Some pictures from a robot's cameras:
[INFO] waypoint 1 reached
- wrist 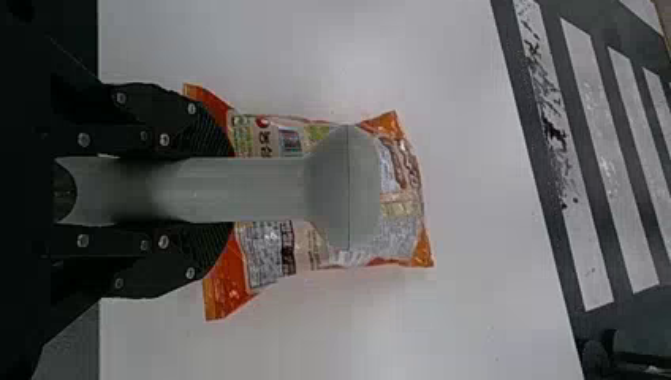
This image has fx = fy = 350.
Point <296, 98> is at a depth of 36 cm.
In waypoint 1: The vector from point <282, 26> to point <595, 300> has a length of 256 cm.
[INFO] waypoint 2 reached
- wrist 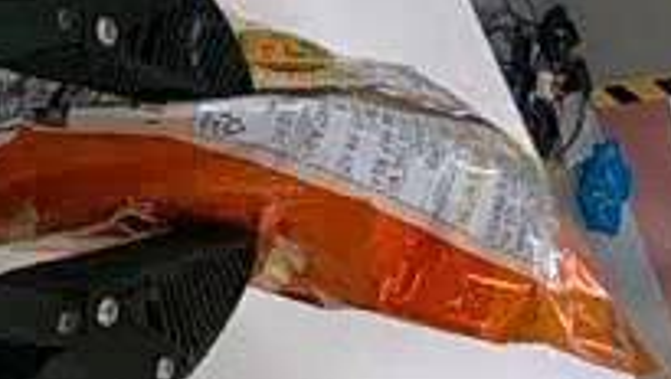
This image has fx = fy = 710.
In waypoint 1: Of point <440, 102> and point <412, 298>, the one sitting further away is point <440, 102>.
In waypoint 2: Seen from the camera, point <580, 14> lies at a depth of 224 cm.
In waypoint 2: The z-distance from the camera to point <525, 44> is 206 cm.
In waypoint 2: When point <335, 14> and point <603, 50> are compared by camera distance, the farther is point <603, 50>.
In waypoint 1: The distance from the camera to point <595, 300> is 212 cm.
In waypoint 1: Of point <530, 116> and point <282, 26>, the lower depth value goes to point <282, 26>.
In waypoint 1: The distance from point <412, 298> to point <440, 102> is 27 cm.
